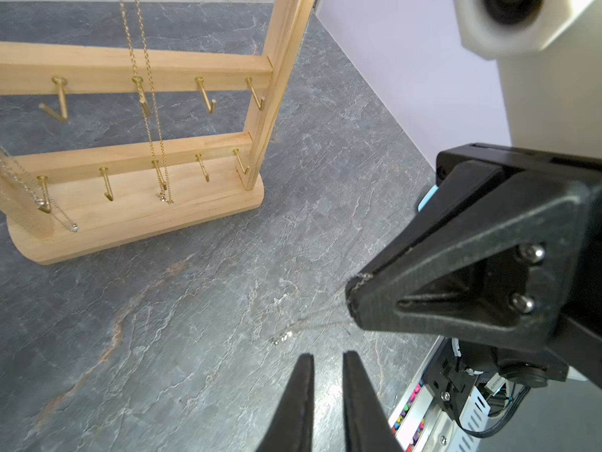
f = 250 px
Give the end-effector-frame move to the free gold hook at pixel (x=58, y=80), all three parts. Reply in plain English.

My fingers reach the free gold hook at pixel (x=58, y=80) once I move 16.0 cm to the left, 9.1 cm up and 11.1 cm forward.

